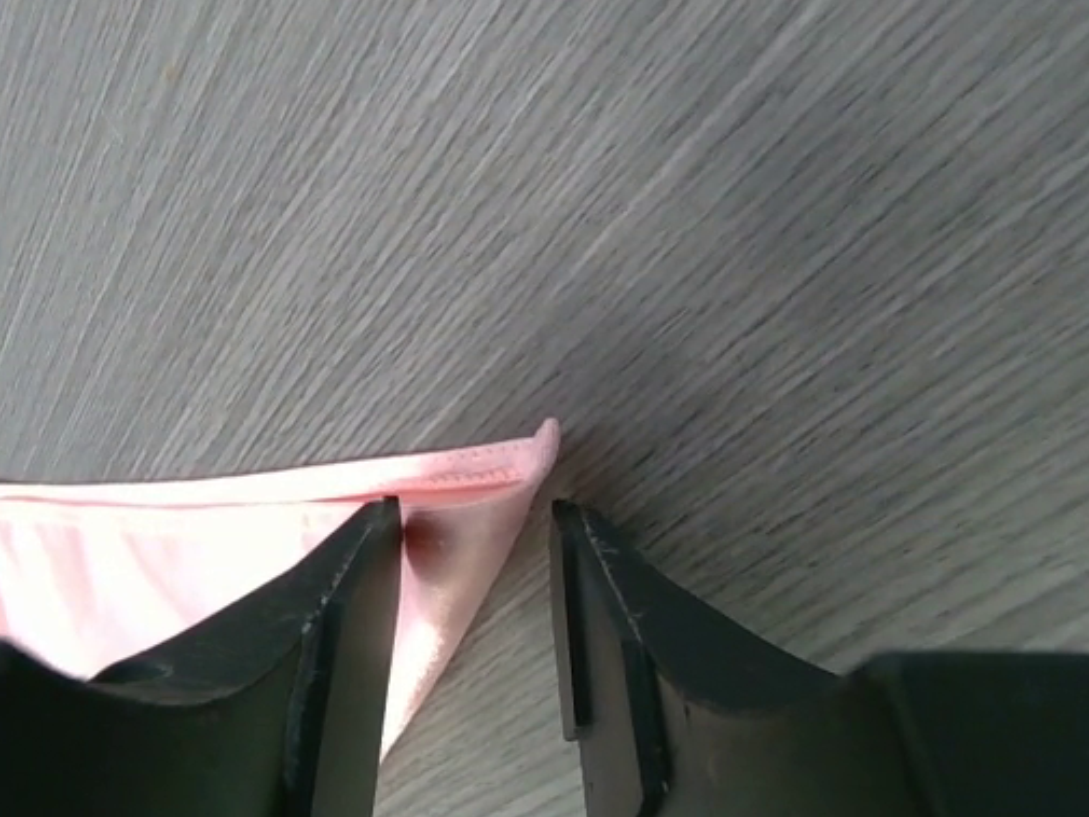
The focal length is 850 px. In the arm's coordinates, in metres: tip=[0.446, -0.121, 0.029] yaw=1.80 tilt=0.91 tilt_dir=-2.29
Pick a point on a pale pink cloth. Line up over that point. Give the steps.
Pale pink cloth: pixel (85, 574)
Going straight down, the gripper lands at: (510, 517)
Offset right in the image ≈ -0.166 m
Offset up in the image ≈ -0.048 m
Image right, in the arm's axes = (cos(yaw), sin(yaw)) = (cos(1.80), sin(1.80)) = (-0.227, 0.974)
Image up, in the arm's axes = (-sin(yaw), cos(yaw)) = (-0.974, -0.227)
Move = offset right × image right + offset up × image up = -0.166 × (-0.227, 0.974) + (-0.048) × (-0.974, -0.227) = (0.084, -0.151) m
New position = tip + move = (0.446, -0.121) + (0.084, -0.151) = (0.530, -0.272) m
Length of the move = √(0.084² + (-0.151)²) = 0.173 m
Lined up before moving (within 0.02 m)? 0.173 ≥ 0.02, so no
